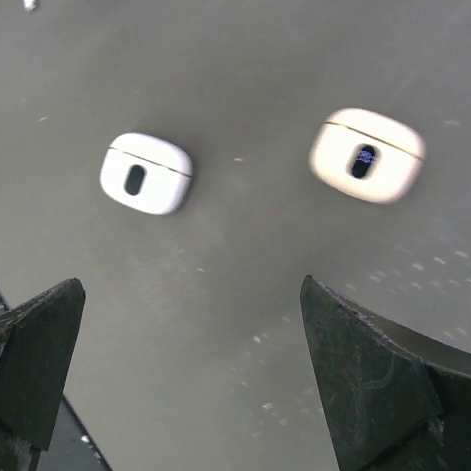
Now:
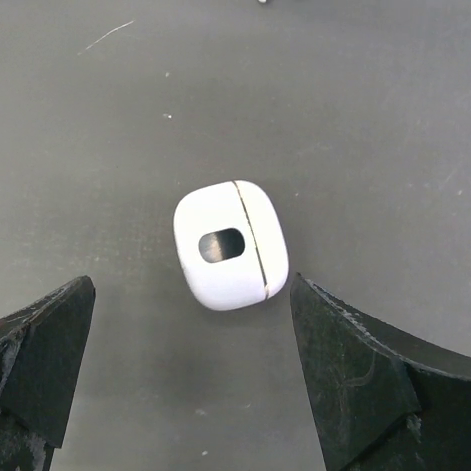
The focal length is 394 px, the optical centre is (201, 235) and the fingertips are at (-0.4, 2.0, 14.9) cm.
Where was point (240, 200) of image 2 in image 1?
[125, 153]
